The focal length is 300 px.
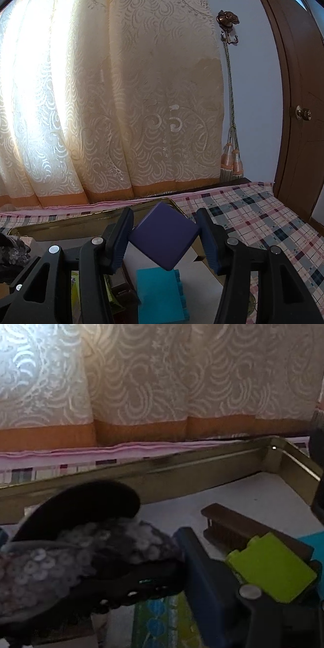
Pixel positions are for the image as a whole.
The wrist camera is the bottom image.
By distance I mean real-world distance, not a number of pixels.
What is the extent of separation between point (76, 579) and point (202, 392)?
0.939ft

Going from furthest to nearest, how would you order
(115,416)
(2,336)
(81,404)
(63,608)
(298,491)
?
(115,416) > (81,404) > (298,491) > (2,336) > (63,608)

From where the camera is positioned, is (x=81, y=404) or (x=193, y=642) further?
(x=81, y=404)

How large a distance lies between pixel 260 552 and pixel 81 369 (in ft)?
0.748

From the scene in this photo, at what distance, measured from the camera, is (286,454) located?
0.886 ft

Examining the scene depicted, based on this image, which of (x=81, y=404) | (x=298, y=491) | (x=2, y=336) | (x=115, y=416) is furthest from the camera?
(x=115, y=416)

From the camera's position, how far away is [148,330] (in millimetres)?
261

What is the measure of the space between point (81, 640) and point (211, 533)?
14.0cm

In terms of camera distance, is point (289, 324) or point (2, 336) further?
point (289, 324)

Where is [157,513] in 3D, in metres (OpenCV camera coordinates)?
(-0.003, 0.022, 0.244)

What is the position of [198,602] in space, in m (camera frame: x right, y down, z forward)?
(0.013, 0.037, 0.091)

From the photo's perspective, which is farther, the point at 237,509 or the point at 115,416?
the point at 115,416

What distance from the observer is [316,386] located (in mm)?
368

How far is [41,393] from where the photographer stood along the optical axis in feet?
0.879

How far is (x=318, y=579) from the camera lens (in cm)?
14.7

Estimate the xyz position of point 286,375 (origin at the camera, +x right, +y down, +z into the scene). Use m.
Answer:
(0.164, -0.131, 0.340)

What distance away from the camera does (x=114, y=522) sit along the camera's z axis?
0.325 ft

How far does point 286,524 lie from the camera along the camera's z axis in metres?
0.241

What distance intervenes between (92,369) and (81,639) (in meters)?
0.254

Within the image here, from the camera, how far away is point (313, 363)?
34.0 centimetres

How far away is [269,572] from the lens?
140mm

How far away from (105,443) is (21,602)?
0.271 meters

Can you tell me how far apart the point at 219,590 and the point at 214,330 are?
0.893 ft
